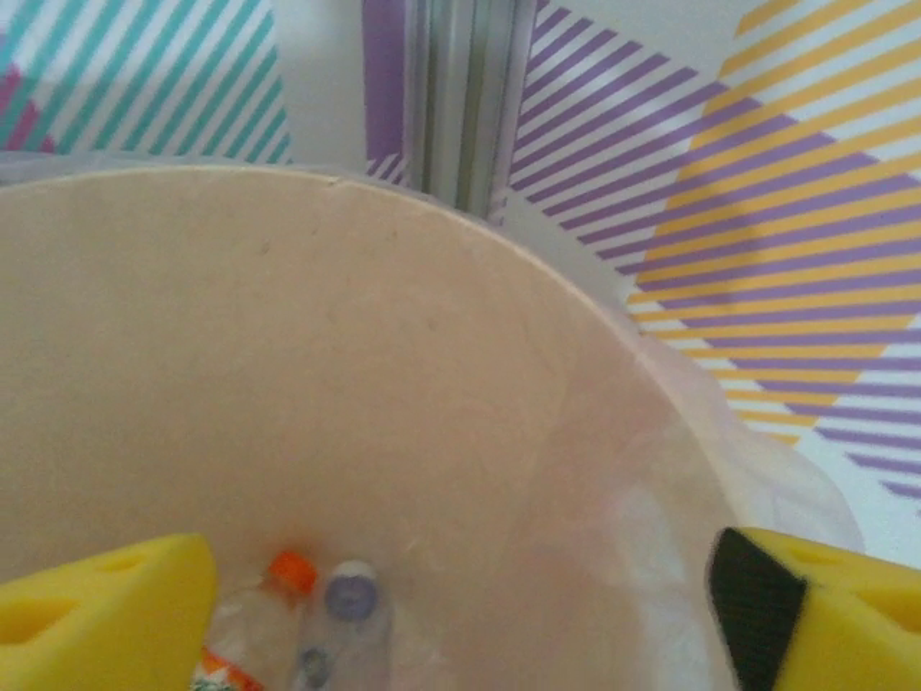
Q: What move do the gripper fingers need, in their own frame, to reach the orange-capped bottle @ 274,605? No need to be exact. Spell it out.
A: twelve centimetres left, then twenty-three centimetres down, then eighteen centimetres forward
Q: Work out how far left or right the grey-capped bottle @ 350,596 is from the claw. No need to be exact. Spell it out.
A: seven centimetres left
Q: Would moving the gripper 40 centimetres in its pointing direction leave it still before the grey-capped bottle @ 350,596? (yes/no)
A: no
